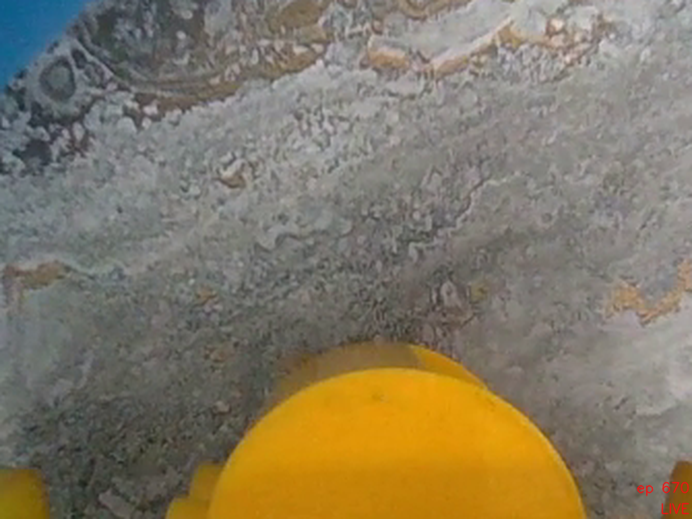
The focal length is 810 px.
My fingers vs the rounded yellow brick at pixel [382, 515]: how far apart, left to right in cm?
0.3 centimetres right
